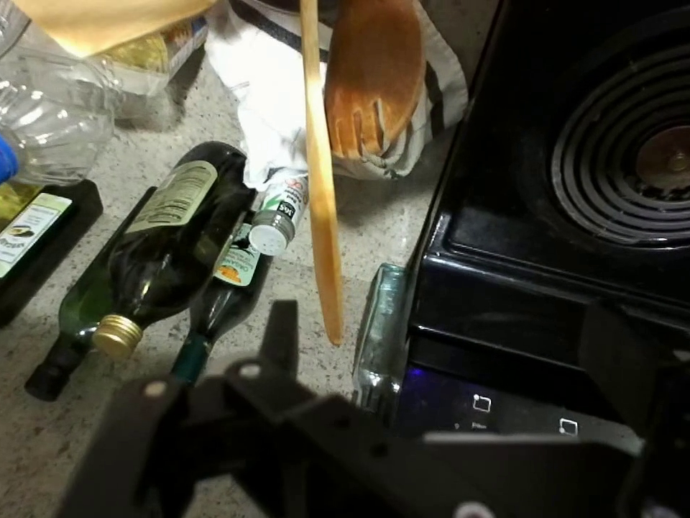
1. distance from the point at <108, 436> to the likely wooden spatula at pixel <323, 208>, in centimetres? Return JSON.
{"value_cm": 13.6}
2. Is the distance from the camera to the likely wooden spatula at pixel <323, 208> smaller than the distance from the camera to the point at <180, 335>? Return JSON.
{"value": true}
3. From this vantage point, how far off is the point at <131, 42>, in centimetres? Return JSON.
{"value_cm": 20.3}
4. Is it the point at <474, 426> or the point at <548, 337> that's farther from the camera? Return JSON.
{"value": "point at <548, 337>"}
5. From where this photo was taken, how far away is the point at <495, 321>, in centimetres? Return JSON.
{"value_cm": 52.6}
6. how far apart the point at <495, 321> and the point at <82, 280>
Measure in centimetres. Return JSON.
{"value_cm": 41.7}
